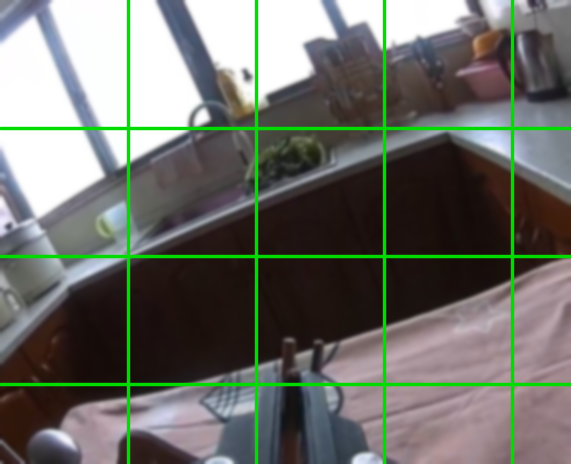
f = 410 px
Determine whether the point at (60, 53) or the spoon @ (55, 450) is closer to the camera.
spoon @ (55, 450)

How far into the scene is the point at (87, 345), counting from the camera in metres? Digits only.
1.39

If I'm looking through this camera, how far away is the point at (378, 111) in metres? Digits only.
1.46

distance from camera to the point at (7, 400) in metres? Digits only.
0.95

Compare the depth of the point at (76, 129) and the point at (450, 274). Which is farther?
point at (76, 129)

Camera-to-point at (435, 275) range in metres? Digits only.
1.25

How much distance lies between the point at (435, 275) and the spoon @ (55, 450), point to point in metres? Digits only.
1.22

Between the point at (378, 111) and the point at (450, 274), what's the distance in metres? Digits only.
0.64

